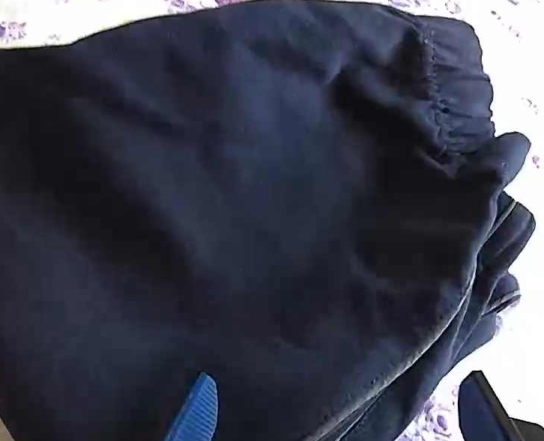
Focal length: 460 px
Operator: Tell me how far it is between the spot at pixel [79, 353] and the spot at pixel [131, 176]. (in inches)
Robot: 2.7
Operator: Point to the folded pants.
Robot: [220, 238]
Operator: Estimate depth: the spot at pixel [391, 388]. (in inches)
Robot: 7.0
